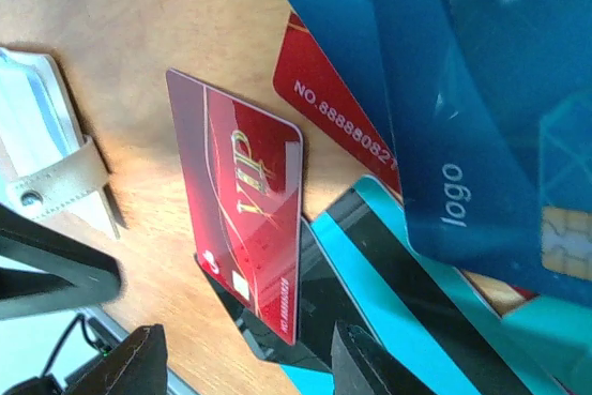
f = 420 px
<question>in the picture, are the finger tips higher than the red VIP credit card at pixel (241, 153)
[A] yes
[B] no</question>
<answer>B</answer>
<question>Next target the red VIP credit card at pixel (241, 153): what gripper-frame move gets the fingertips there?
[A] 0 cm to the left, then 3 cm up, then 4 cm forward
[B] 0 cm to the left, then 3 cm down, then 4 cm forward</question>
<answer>A</answer>
